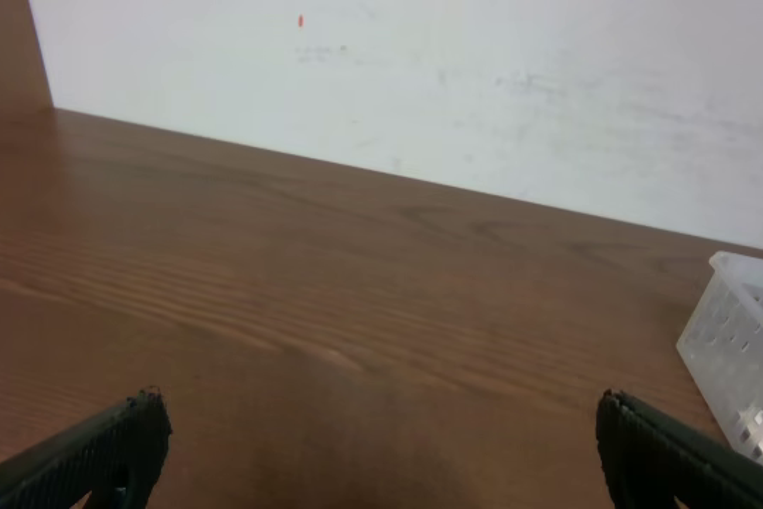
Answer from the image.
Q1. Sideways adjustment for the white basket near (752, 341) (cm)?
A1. right by 24.5 cm

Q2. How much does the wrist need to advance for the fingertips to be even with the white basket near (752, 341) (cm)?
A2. about 17.2 cm

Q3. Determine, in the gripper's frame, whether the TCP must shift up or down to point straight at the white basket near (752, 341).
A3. down

